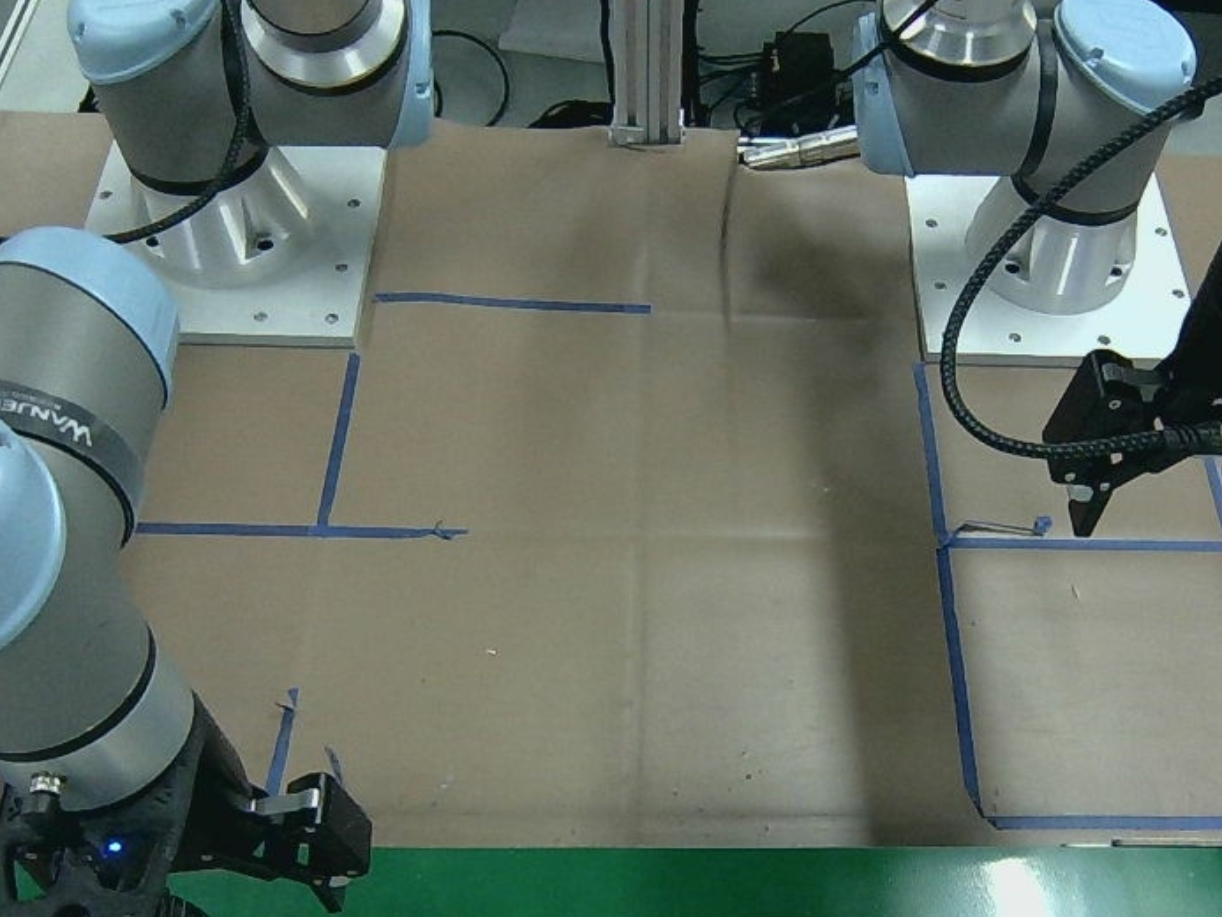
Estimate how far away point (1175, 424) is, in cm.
52.5
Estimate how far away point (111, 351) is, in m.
0.46
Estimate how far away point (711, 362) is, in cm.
107.2
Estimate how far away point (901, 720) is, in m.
0.91
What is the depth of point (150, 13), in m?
0.89
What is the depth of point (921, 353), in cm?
108.4
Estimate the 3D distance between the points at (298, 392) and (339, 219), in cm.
18.7
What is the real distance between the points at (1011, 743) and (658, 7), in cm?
70.4
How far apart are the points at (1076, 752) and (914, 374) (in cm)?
36.9
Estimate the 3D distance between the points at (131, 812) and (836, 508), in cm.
62.6
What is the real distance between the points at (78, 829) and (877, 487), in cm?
68.4
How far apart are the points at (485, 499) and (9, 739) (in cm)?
57.5
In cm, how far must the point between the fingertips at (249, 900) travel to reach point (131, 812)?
16.3
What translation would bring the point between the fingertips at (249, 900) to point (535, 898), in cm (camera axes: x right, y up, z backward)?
13.2, -2.2, -11.0
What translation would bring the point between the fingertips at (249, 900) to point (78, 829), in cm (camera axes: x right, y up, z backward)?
0.3, 6.4, 17.4
